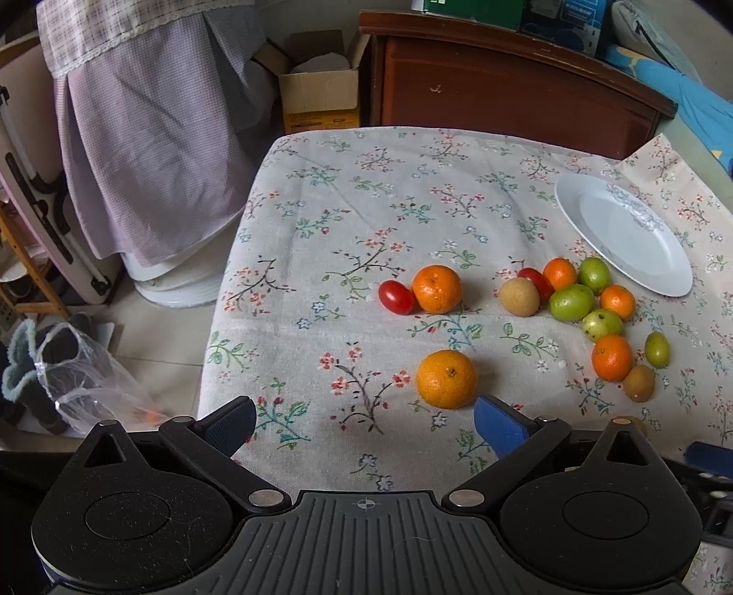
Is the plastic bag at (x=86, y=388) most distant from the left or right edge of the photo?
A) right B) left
A
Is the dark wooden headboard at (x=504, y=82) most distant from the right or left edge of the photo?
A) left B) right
A
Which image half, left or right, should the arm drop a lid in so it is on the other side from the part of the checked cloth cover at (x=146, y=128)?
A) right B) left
A
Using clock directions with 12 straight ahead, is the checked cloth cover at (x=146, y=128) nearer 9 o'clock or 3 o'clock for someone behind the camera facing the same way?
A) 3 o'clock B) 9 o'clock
B
